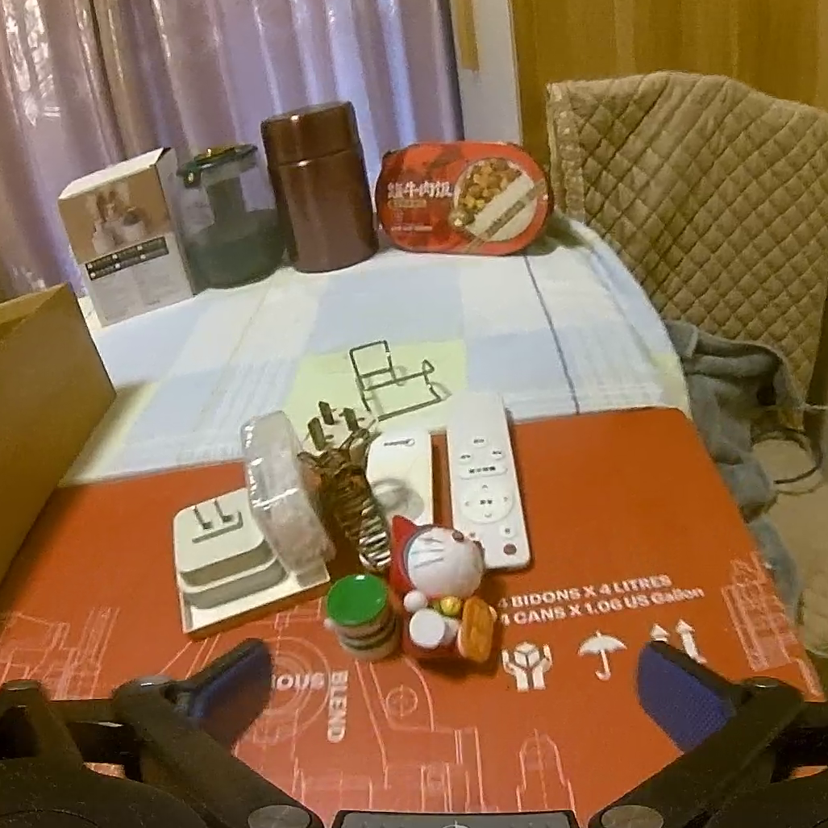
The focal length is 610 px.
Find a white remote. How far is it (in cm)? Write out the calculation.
Location: (480, 459)
Opposite edges: (450, 487), (516, 475)
Size in the image = √((516 − 450)² + (487 − 475)²) = 67 px
Physical size ≈ 4.0 cm
Distance from the camera = focal length × physical size ÷ size in the image = 610 × 4.0 ÷ 67 = 36.4 cm
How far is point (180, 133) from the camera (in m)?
1.232
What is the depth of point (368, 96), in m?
1.239
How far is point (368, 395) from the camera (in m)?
0.462
